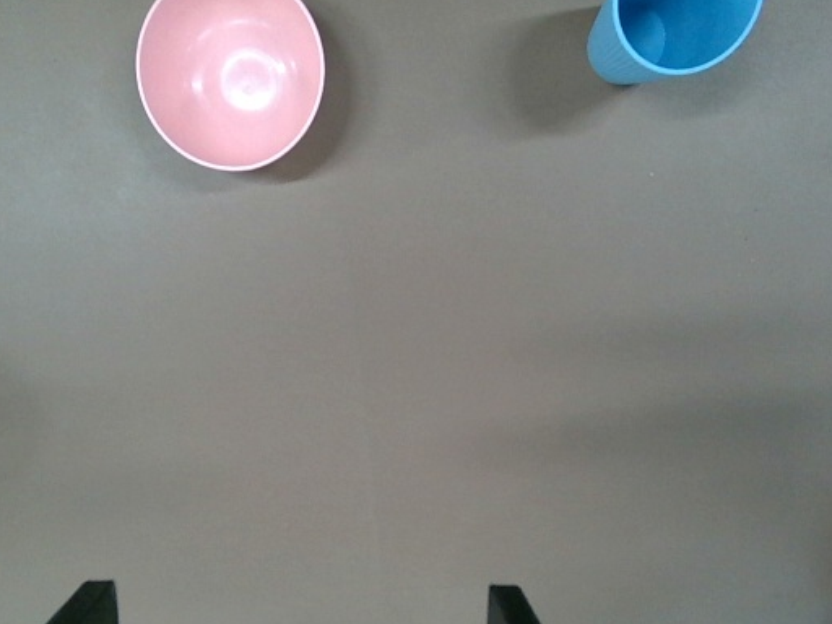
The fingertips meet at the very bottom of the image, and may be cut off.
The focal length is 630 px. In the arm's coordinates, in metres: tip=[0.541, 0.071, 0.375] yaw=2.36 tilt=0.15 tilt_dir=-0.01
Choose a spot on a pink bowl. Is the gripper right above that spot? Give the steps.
Pink bowl: pixel (228, 46)
Spot straight below the gripper: (380, 343)
Error right in the picture ~ -0.113 m
Error up in the picture ~ 0.230 m
Picture right, in the arm's axes = (cos(yaw), sin(yaw)) = (cos(2.36), sin(2.36)) = (-0.710, 0.704)
Picture up, in the arm's axes = (-sin(yaw), cos(yaw)) = (-0.704, -0.710)
Move = error right * picture right + error up * picture up = -0.113 * (-0.710, 0.704) + 0.230 * (-0.704, -0.710) = (-0.082, -0.243) m
New position = tip + move = (0.541, 0.071) + (-0.082, -0.243) = (0.459, -0.172) m
Distance to move = sqrt((-0.082)**2 + (-0.243)**2) = 0.256 m
Lined up (within 0.02 m)? 0.256 >= 0.02, so no
